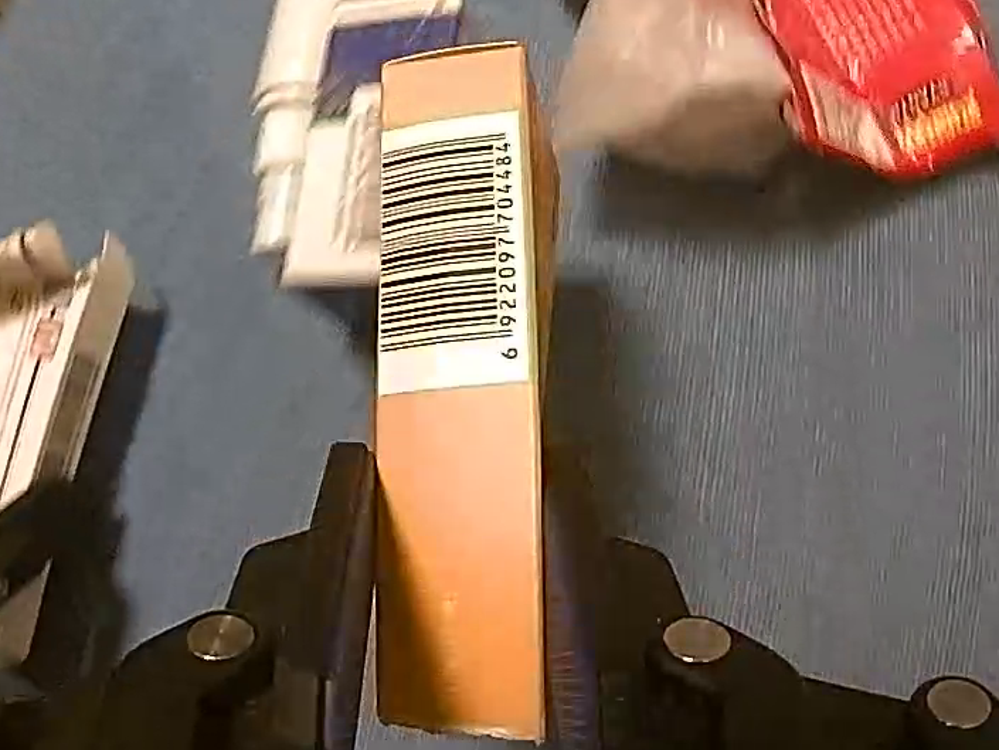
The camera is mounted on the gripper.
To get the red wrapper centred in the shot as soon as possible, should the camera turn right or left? right
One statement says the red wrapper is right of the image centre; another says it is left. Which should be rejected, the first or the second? the second
